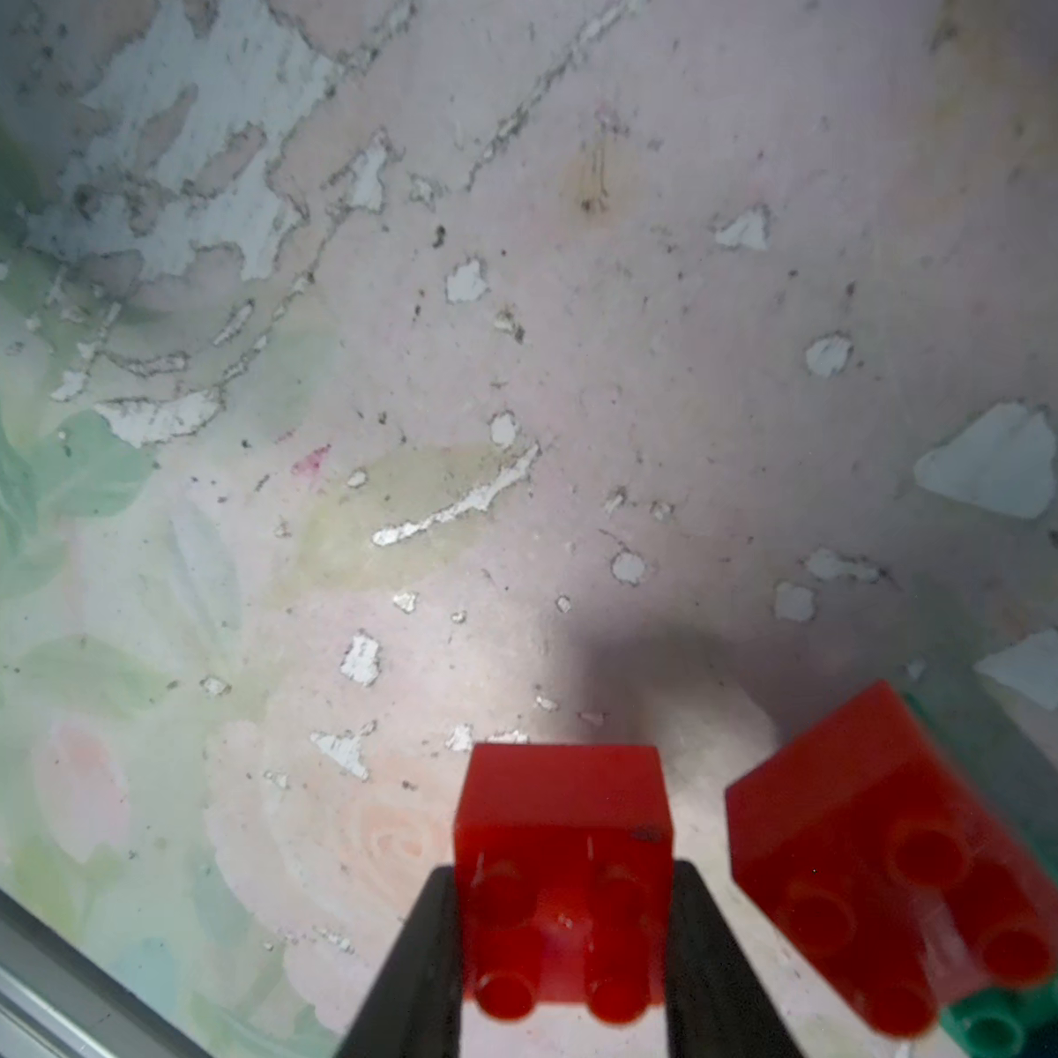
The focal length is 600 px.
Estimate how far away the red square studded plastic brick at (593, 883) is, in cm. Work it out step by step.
Real span ≈ 3.0 cm
Endpoints: (457, 882), (670, 885)
Span in pixels = sqrt((670 - 457)^2 + (885 - 882)^2) = 213 px
Distance from the camera = focal length * real span / span in pixels = 600 * 3.0 / 213 = 8.5 cm
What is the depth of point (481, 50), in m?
0.101
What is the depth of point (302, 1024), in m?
0.169
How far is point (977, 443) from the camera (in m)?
0.098
